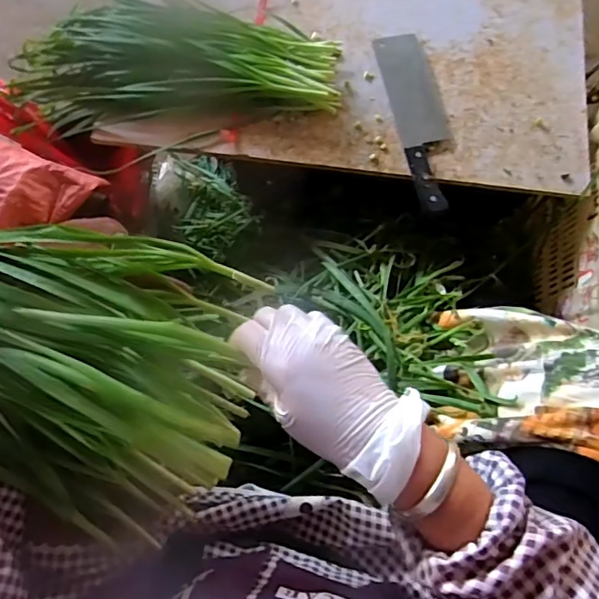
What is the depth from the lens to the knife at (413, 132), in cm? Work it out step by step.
Edges: (396, 35), (447, 209)
True span across the line of sight: about 24.3 cm
Apparent span = sqrt((447 - 396)^2 + (209 - 35)^2) = 181 px
Focal length: about 520 px
Depth = focal length * true span / apparent span = 520 * 24.3 / 181 = 69.8 cm
